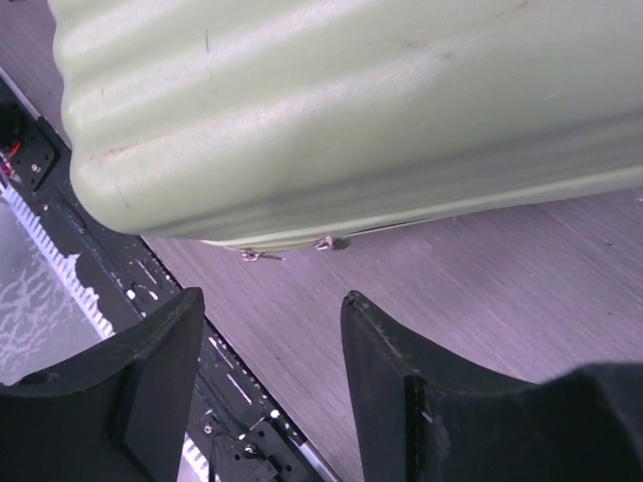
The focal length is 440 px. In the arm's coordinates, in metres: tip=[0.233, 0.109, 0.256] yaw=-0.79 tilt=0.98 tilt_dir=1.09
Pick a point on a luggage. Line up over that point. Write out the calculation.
Luggage: at (284, 123)
Spot straight below the gripper: (392, 277)
Error right in the image ~ 0.006 m (as if seen from straight overhead; perspective puts the point's pixel left of the landing spot)
Error up in the image ~ 0.060 m
Image right, in the arm's axes = (cos(yaw), sin(yaw)) = (cos(-0.79), sin(-0.79)) = (0.704, -0.710)
Image up, in the arm's axes = (-sin(yaw), cos(yaw)) = (0.710, 0.704)
Move = error right * image right + error up * image up = 0.006 * (0.704, -0.710) + 0.060 * (0.710, 0.704) = (0.047, 0.038) m
Goal = tip + move = (0.233, 0.109) + (0.047, 0.038) = (0.280, 0.147) m
Length of the move = sqrt(0.047**2 + 0.038**2) = 0.060 m
Lined up before the move (within 0.02 m)? 0.060 >= 0.02, so no
